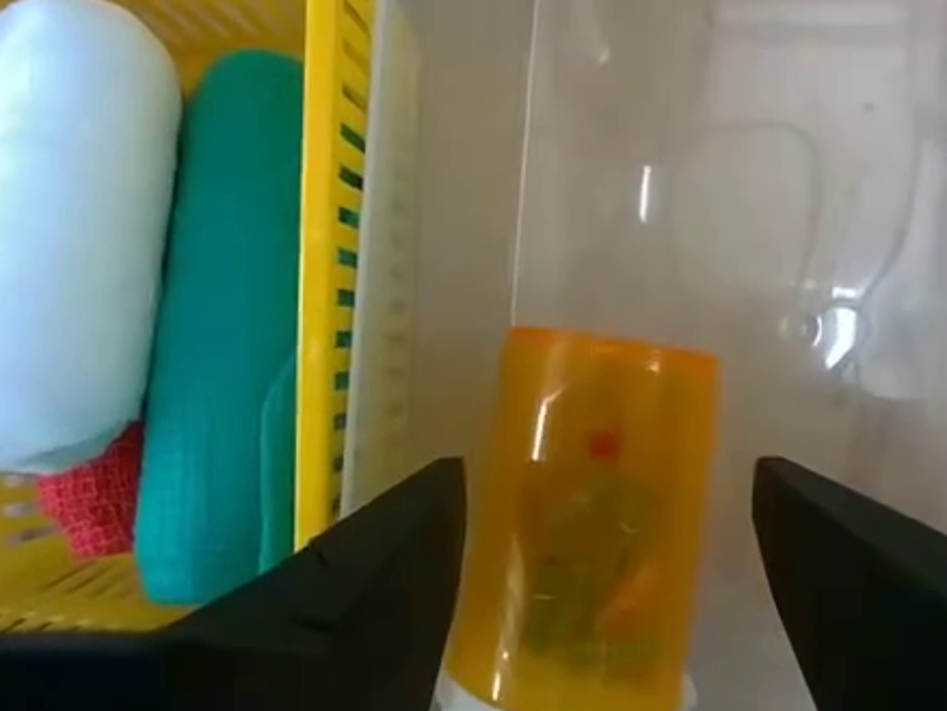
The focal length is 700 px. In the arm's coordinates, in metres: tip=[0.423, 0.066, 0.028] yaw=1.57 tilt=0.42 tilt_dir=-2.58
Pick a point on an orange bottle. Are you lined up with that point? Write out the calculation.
Orange bottle: pixel (556, 636)
Where the gripper would land: (644, 451)
Offset right in the image: about -0.006 m
Offset up in the image: about -0.017 m
Image right, in the arm's axes = (cos(yaw), sin(yaw)) = (cos(1.57), sin(1.57)) = (0.001, 1.000)
Image up, in the arm's axes = (-sin(yaw), cos(yaw)) = (-1.000, 0.001)
Move = offset right * image right + offset up * image up = -0.006 * (0.001, 1.000) + (-0.017) * (-1.000, 0.001) = (0.017, -0.006) m
New position = tip + move = (0.423, 0.066) + (0.017, -0.006) = (0.440, 0.060) m
Distance to move = sqrt(0.017^2 + (-0.006)^2) = 0.018 m
Lined up (within 0.02 m)? 0.018 < 0.02, so yes
